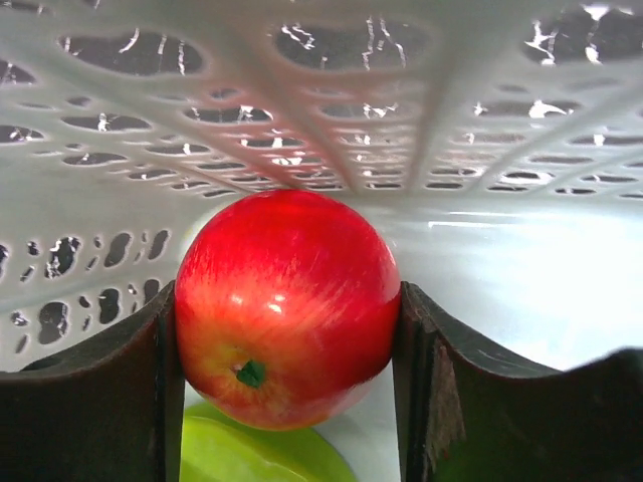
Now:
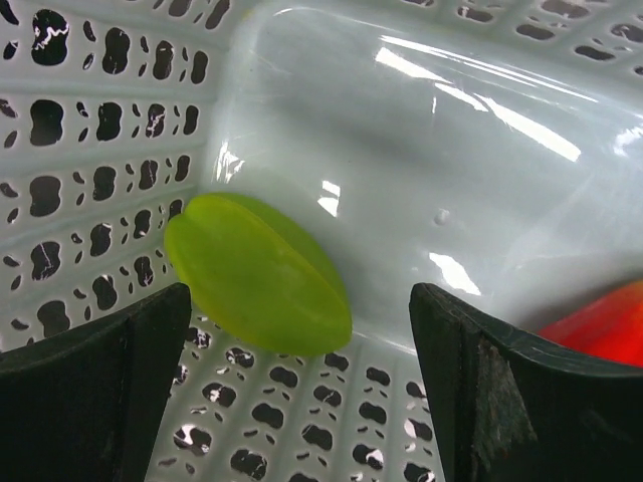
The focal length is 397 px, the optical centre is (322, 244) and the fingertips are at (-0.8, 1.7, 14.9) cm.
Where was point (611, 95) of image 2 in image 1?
[489, 208]
